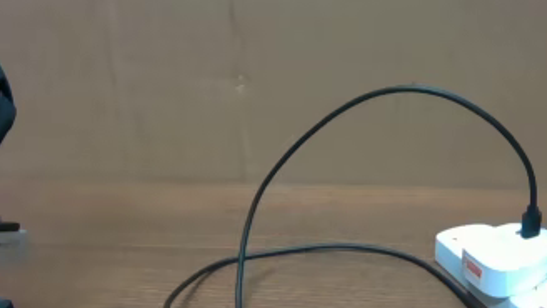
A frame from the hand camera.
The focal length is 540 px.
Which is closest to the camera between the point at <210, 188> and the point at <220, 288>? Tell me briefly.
The point at <220, 288>.
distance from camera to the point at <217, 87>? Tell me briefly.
63.2 centimetres or so.
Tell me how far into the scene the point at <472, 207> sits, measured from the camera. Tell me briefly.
It's about 55.7 centimetres away.
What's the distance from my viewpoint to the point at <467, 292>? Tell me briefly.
It's roughly 41.2 centimetres from the lens.
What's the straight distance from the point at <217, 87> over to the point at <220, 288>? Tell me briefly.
approx 26.2 centimetres
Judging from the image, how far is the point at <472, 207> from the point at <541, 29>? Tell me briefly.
Roughly 19.4 centimetres.
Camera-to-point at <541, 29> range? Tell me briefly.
It's 53.9 centimetres away.
